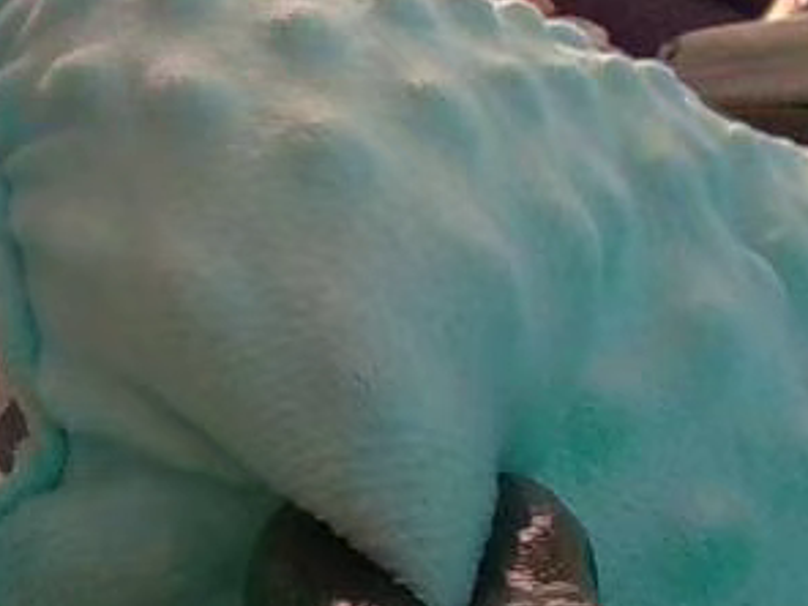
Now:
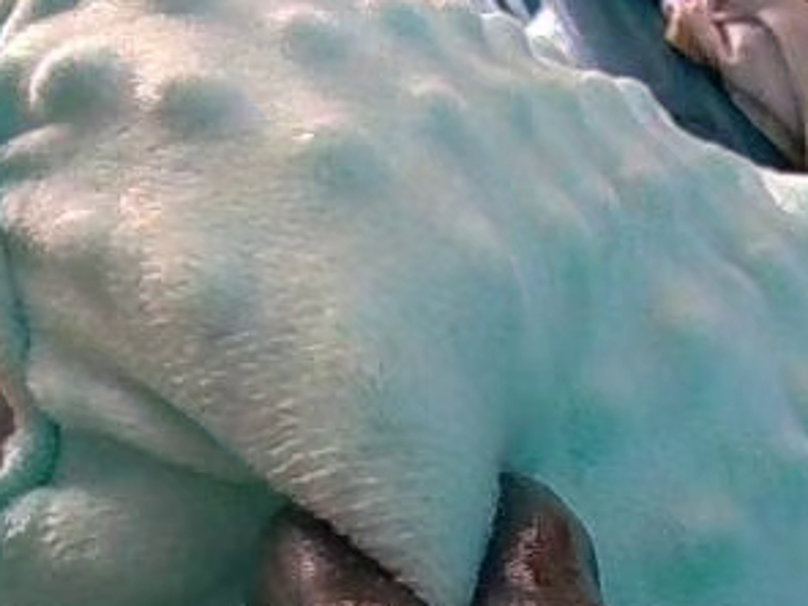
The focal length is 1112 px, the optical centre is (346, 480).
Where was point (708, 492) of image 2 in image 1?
moved
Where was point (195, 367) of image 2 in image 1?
moved
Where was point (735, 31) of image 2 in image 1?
out of view
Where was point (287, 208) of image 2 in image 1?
moved
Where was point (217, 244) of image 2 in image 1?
moved
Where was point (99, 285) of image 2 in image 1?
moved
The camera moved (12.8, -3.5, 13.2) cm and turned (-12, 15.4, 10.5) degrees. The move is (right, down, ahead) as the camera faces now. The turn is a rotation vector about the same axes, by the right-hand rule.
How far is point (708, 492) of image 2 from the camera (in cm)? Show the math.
In image 1: it moved, so can't triangulate
Estimated depth ≈ 11.5 cm
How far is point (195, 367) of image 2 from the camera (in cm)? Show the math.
In image 1: it moved, so can't triangulate
Estimated depth ≈ 9.1 cm
